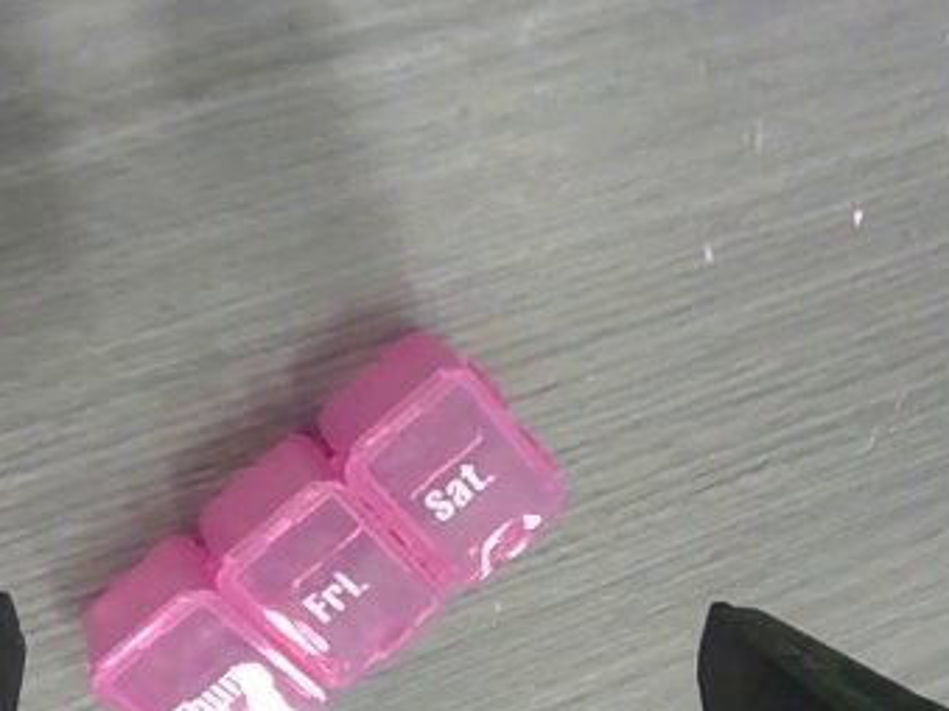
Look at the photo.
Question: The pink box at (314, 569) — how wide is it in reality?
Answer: 27 mm

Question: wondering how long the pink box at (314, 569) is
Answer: 42 mm

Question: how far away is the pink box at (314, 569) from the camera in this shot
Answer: 209 mm

